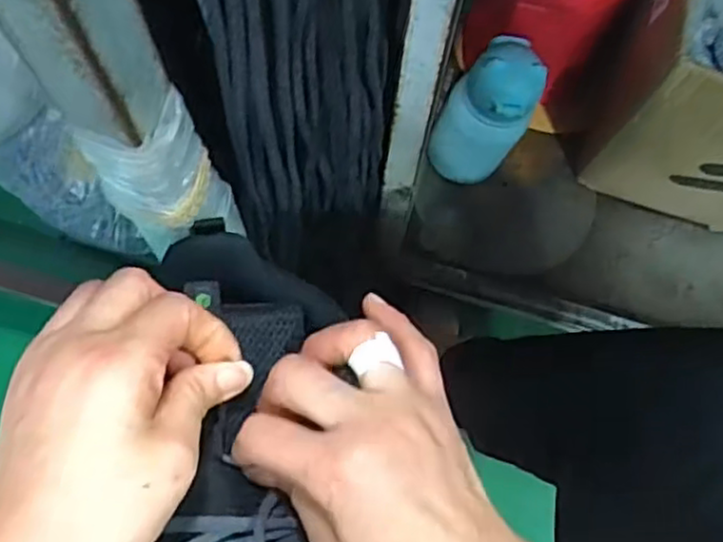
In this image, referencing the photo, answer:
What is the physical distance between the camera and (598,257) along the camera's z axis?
790 mm

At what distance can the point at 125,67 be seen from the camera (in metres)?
0.233

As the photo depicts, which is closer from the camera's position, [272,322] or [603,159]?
[272,322]

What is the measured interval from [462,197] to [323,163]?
37.3cm

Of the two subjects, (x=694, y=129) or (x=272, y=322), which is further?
(x=694, y=129)

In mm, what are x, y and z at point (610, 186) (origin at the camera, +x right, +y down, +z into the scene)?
(268, -91, 773)

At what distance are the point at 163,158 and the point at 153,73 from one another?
0.036 m

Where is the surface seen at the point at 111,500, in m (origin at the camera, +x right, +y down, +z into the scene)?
(-0.081, 0.075, 0.234)

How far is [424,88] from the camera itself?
41.3 cm

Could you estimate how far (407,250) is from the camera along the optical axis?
760mm

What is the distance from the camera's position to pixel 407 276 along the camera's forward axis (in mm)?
759

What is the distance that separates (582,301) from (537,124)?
0.207 m

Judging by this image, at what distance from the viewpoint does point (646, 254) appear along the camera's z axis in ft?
2.603

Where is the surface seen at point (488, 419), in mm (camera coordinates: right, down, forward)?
(108, 127, 610)

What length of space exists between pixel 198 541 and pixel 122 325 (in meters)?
0.103

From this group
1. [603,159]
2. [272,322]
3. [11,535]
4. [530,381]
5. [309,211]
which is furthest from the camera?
[603,159]

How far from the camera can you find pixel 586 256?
0.787 meters

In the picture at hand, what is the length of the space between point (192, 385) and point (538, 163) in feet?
1.952

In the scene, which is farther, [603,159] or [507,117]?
[603,159]

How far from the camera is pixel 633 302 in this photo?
78.7 cm

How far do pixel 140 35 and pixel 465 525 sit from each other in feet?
0.679

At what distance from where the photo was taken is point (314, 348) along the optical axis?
0.314 meters

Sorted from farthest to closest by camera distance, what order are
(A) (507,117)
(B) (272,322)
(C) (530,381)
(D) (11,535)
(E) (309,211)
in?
(A) (507,117), (C) (530,381), (E) (309,211), (B) (272,322), (D) (11,535)
